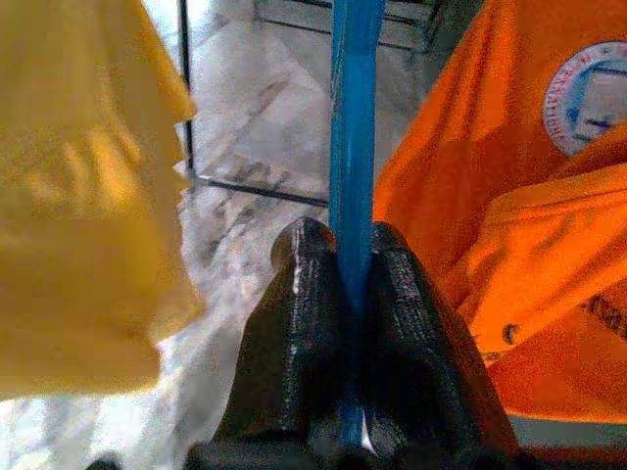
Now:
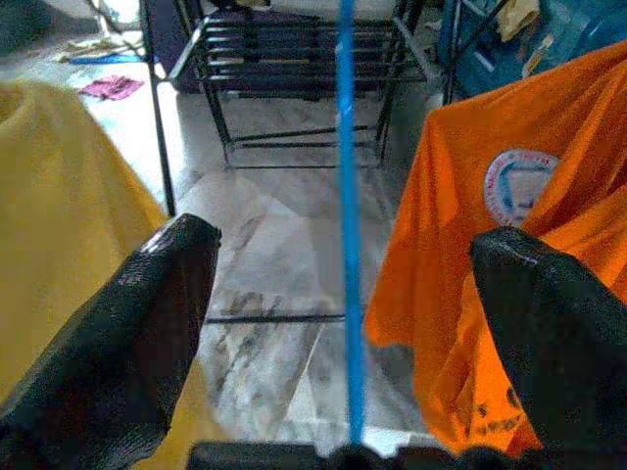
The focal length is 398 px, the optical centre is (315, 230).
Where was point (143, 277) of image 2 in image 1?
on the gripper
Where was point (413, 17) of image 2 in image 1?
out of view
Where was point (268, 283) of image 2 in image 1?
[279, 156]
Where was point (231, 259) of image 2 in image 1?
[245, 124]
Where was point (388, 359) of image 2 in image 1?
hidden
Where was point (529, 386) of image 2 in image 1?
on the gripper
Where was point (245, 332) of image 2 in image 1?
[246, 201]
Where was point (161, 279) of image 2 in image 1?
on the gripper
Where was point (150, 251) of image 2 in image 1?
on the gripper
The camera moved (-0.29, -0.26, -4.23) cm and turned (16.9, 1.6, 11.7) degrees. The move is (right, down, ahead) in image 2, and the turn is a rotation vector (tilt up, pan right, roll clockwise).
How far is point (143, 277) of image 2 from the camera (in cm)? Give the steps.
Same point in image 1: it moves with the camera, so can't triangulate
Estimated depth ≈ 6.8 cm
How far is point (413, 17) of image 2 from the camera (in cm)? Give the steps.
Same point in image 1: out of view, so can't triangulate
Estimated depth ≈ 98.4 cm
